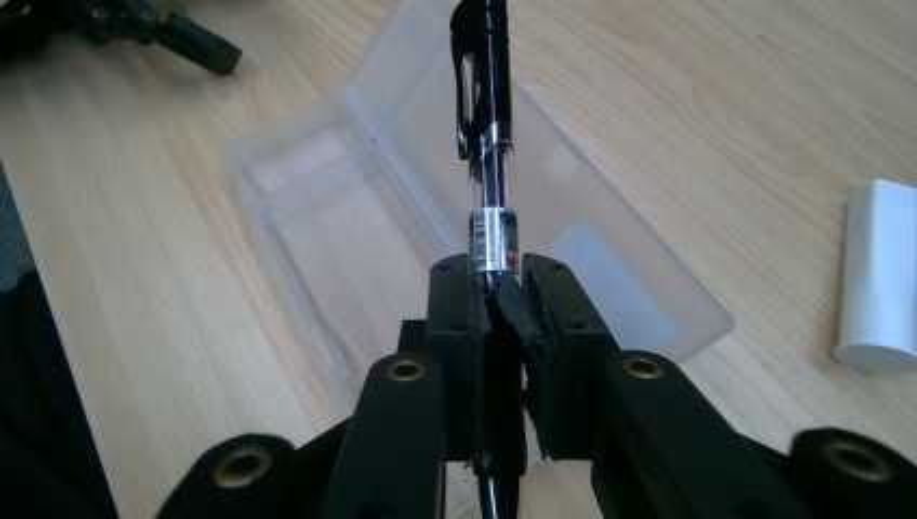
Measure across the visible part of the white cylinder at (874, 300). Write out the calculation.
Physical size ≈ 9.1 cm
Edges: (874, 180), (874, 373)
Size in the image = 373 - 180 = 193 px
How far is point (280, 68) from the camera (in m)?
0.29
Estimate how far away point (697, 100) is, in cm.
27.0
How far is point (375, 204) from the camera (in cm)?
24.9
